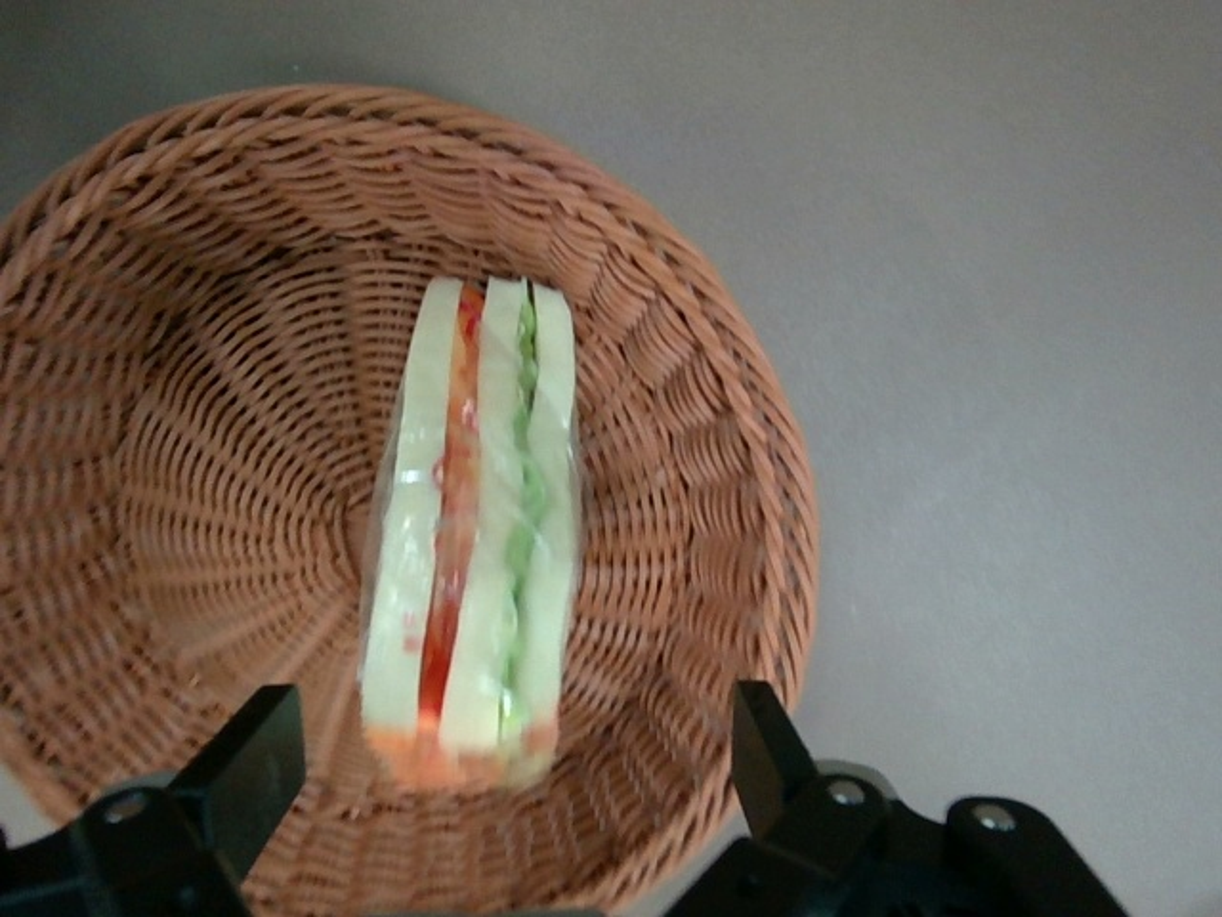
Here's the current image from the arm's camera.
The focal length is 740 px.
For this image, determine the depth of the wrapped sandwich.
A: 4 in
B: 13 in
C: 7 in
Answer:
C
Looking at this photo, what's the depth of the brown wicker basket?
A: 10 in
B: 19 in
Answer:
A
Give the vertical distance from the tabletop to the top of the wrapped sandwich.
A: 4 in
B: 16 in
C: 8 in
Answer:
A
